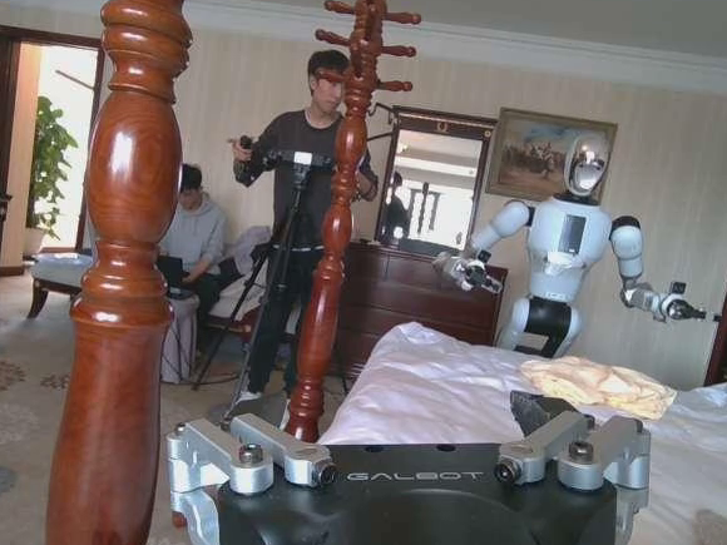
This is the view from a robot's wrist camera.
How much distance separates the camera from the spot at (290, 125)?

Approximately 2.288 meters.

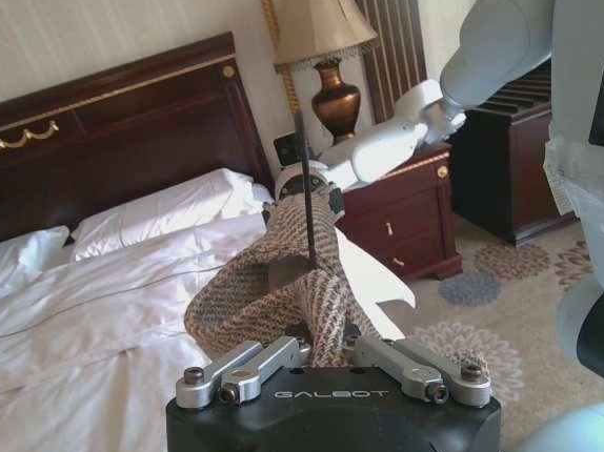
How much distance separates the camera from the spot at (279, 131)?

Approximately 1.986 meters.

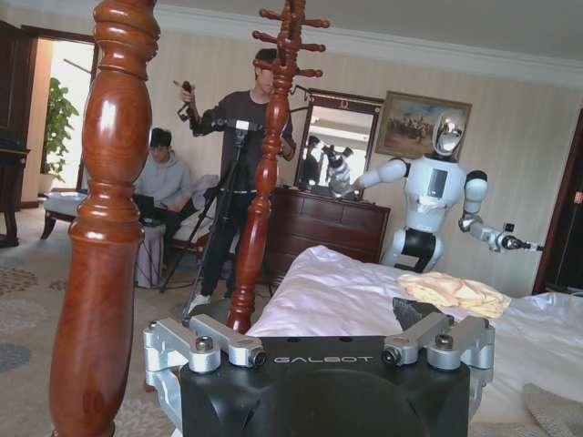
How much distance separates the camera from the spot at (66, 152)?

Approximately 5.109 meters.

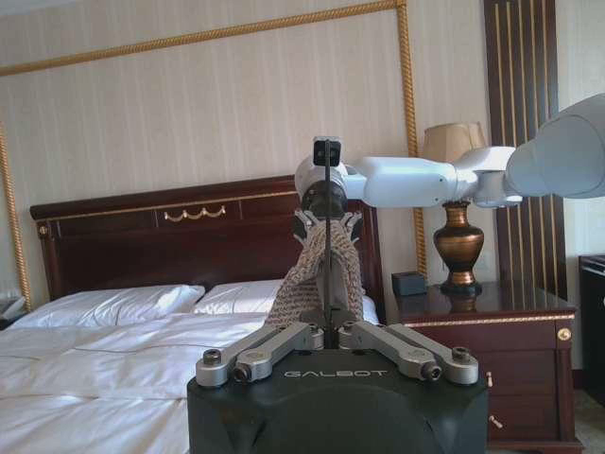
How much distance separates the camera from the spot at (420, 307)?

Approximately 1.500 meters.

